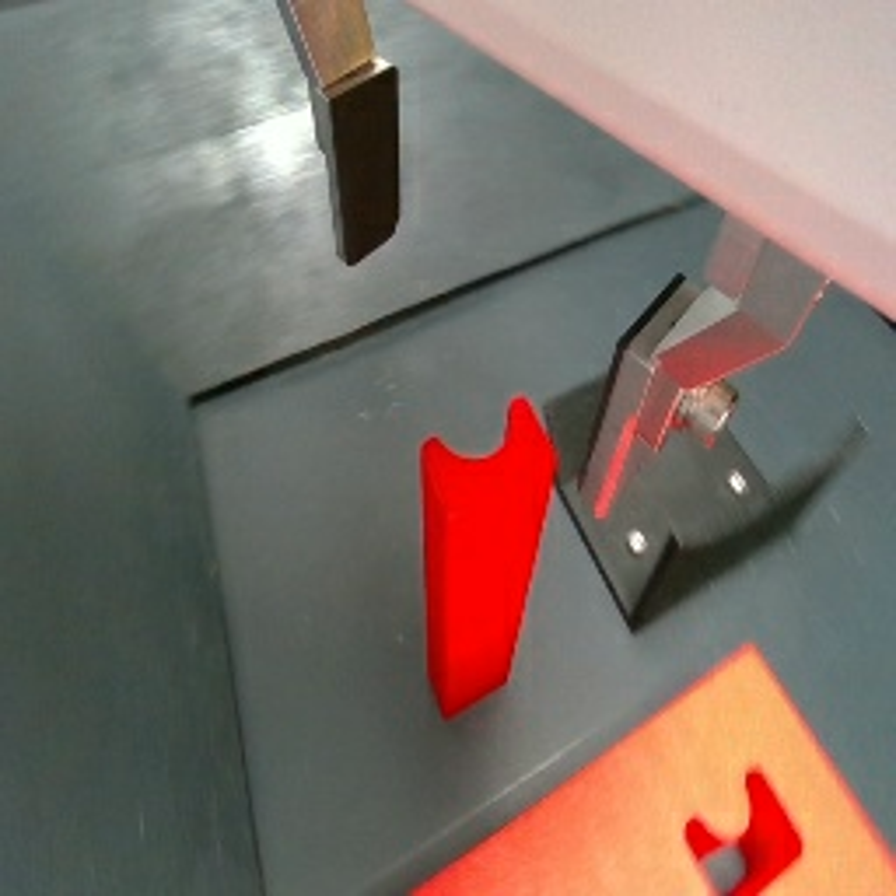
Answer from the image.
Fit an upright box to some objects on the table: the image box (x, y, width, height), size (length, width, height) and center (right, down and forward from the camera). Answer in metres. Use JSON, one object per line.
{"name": "red plastic block", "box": [420, 399, 136, 319], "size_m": [0.041, 0.023, 0.150], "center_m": [0.011, 0.049, 0.229]}

